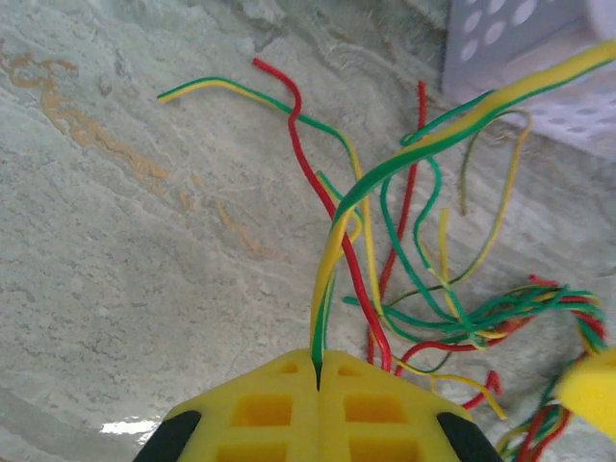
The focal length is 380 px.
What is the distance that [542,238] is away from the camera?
0.712 ft

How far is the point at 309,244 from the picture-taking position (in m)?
0.17

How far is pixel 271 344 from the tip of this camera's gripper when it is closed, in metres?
0.07

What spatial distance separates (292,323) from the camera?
0.16 meters

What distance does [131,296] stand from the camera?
140mm

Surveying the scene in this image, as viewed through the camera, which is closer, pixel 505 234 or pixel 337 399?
pixel 337 399

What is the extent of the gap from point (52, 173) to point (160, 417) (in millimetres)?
98

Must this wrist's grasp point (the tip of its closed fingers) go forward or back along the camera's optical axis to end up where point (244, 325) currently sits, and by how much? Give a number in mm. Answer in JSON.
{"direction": "forward", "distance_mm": 62}

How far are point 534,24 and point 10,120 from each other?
0.632 feet

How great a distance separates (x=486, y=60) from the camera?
16.4cm

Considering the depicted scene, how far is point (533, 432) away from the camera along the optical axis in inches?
7.60

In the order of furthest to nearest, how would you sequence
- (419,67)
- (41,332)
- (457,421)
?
1. (419,67)
2. (41,332)
3. (457,421)

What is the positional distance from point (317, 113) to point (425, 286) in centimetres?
9.9

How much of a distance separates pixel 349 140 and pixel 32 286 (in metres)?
0.14

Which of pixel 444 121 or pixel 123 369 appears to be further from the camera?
pixel 444 121

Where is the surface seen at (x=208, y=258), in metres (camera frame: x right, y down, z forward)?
(-0.042, 0.011, 0.151)

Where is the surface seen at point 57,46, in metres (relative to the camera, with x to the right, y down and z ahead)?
(-0.092, -0.067, 0.135)

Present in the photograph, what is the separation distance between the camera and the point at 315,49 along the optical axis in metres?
0.17

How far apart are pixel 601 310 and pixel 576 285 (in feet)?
0.09

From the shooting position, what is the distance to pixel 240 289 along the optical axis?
155mm

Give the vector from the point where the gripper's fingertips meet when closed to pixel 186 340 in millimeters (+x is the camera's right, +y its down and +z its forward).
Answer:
(-51, 7, 54)

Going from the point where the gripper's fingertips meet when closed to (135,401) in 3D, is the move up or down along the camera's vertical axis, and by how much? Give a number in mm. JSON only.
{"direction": "down", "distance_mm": 28}

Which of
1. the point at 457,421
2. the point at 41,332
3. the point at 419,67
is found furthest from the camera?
the point at 419,67

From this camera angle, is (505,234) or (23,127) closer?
(23,127)

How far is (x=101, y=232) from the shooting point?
0.14m

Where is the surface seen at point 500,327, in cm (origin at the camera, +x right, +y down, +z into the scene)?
(9.6, 4.9, 19.0)

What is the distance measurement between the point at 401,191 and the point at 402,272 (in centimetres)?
4.0
